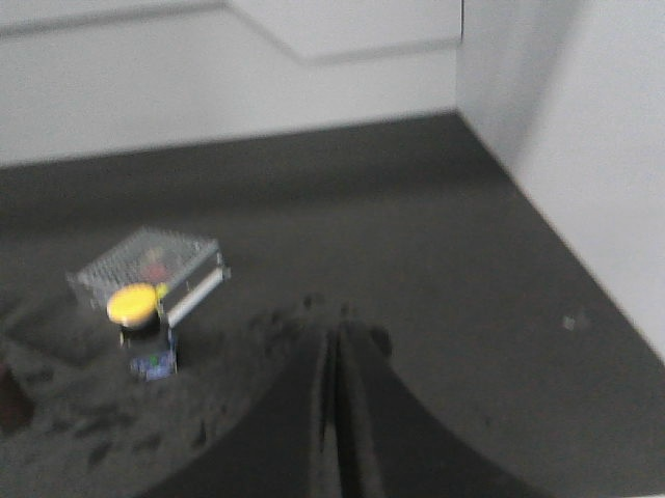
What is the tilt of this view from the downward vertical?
approximately 57 degrees
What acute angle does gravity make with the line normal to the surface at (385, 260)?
approximately 0 degrees
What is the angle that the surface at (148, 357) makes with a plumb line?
approximately 2 degrees
